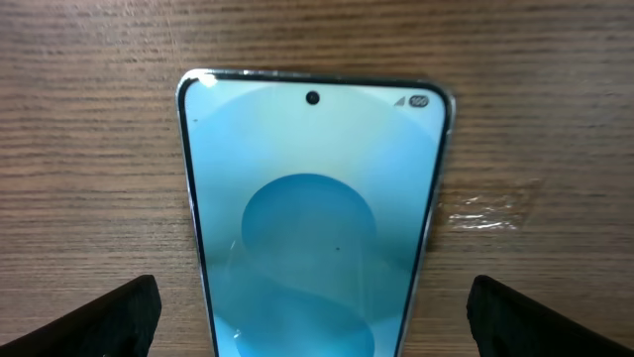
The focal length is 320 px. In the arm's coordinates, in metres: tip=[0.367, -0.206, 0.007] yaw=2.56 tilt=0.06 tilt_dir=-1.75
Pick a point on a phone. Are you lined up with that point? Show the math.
Phone: pixel (312, 317)
Spot straight below the gripper: (315, 271)
Offset right in the image ≈ -0.001 m
Offset up in the image ≈ -0.021 m
Image right, in the arm's axes = (cos(yaw), sin(yaw)) = (cos(2.56), sin(2.56)) = (-0.836, 0.549)
Image up, in the arm's axes = (-sin(yaw), cos(yaw)) = (-0.549, -0.836)
Move = offset right × image right + offset up × image up = -0.001 × (-0.836, 0.549) + (-0.021) × (-0.549, -0.836) = (0.012, 0.017) m
Target = tip + move = (0.367, -0.206) + (0.012, 0.017) = (0.379, -0.189) m
Distance to move = √(0.012² + 0.017²) = 0.021 m
Lined up (within 0.02 m)? 0.021 ≥ 0.02, so no
